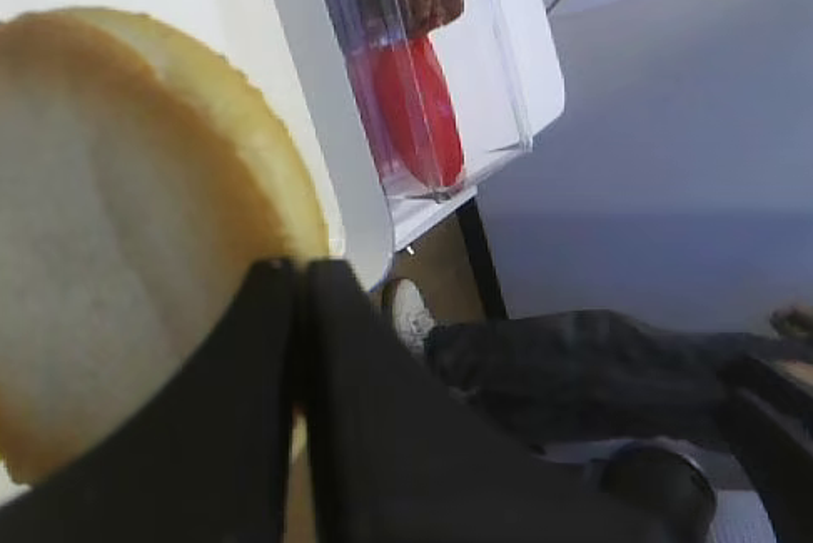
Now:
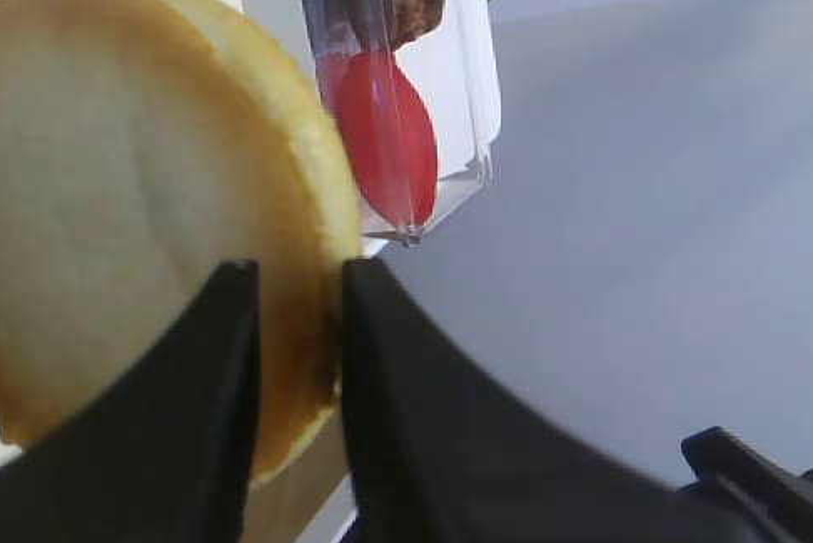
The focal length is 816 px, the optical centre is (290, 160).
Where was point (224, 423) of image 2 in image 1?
on the gripper
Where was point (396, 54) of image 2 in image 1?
[427, 40]
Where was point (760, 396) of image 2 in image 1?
out of view
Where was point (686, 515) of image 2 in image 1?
on the gripper
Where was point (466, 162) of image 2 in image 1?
[509, 136]
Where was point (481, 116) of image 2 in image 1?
[522, 93]
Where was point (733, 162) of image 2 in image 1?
out of view
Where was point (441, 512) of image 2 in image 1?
on the gripper
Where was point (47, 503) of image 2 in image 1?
on the gripper
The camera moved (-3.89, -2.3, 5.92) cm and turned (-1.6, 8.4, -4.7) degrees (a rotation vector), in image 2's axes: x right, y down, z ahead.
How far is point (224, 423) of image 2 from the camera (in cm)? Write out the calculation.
Same point in image 1: it moves with the camera, so can't triangulate
Estimated depth: about 8.3 cm
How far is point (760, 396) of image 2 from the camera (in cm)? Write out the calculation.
Same point in image 1: out of view, so can't triangulate
Estimated depth: about 156.1 cm
